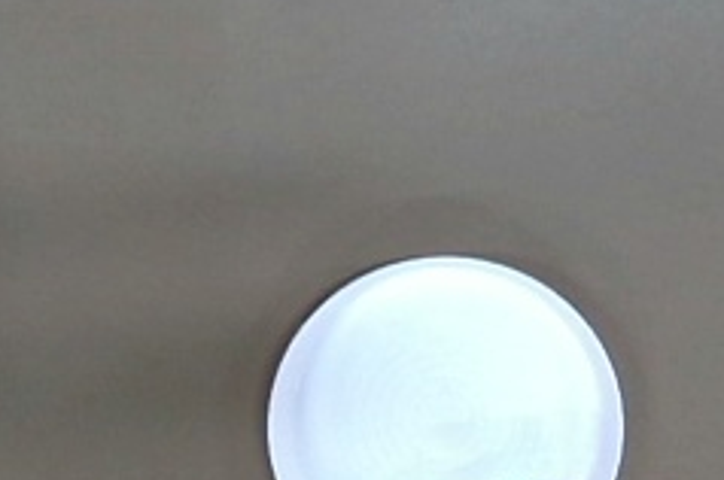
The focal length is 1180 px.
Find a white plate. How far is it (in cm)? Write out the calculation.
Position in the image: (442, 384)
Opposite edges: (269, 426), (622, 426)
Span in pixels = 622 - 269 = 353 px
Actual span: about 18.4 cm
Depth = focal length * actual span / span in pixels = 1180 * 18.4 / 353 = 61.5 cm
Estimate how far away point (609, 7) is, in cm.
59.7
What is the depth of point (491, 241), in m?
0.61
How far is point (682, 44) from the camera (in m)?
0.60
